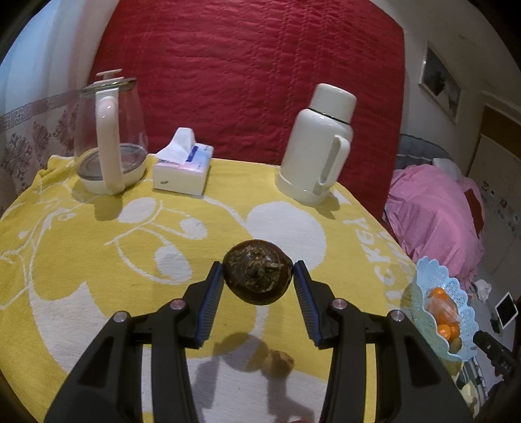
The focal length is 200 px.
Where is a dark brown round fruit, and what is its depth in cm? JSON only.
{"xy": [257, 276], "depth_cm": 10.7}
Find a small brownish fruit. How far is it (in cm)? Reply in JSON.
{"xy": [278, 362], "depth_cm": 15.3}
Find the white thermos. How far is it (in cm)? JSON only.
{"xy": [321, 146], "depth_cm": 34.0}
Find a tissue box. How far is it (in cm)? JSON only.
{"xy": [182, 168], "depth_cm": 30.4}
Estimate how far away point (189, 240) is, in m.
0.244
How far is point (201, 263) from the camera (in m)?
0.226
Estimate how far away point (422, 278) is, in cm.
25.9
